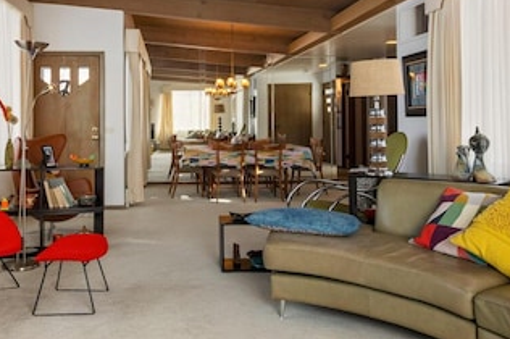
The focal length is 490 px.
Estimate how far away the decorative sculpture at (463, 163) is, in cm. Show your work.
Edge pixels: (462, 144), (462, 181)
Actual span ≈ 28.3 cm
Span in the image = 181 − 144 = 37 px
Distance from the camera = focal length × actual span ÷ span in the image = 490 × 28.3 ÷ 37 = 374.8 cm
